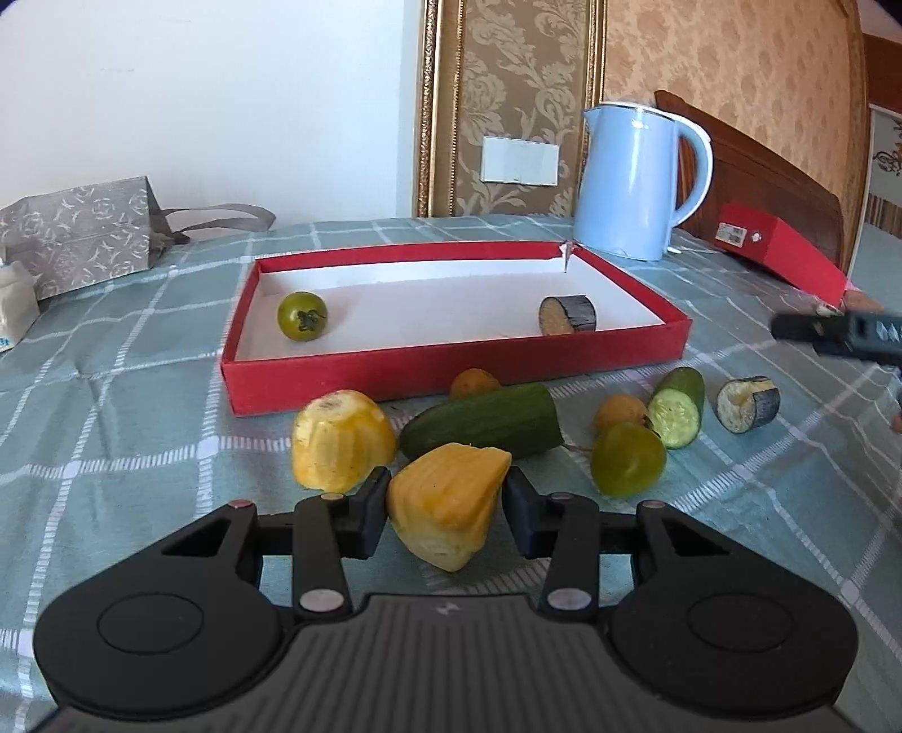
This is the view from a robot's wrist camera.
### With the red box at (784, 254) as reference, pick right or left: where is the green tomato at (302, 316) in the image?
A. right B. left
B

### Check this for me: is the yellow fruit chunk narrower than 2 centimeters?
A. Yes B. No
B

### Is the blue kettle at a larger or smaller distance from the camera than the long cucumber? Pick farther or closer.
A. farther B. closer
A

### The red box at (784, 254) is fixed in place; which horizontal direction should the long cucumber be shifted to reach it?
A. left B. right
B

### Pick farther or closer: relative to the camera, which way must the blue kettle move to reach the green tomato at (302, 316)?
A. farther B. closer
B

